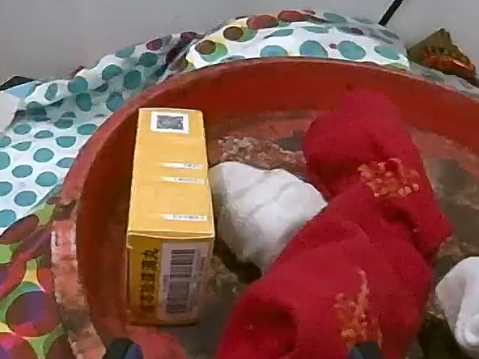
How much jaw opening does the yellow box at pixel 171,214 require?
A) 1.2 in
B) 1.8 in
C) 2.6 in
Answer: A) 1.2 in
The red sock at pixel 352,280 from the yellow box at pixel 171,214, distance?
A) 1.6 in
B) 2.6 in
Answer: B) 2.6 in
